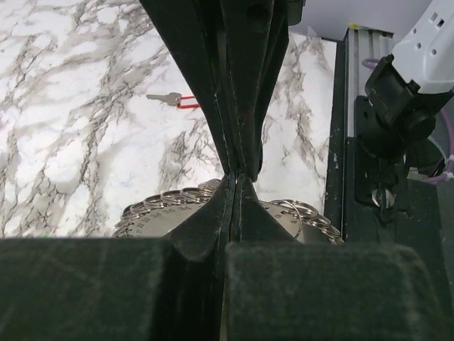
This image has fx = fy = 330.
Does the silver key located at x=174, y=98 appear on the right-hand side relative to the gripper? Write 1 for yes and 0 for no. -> 0
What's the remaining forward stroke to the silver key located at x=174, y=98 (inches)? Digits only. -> 11.5
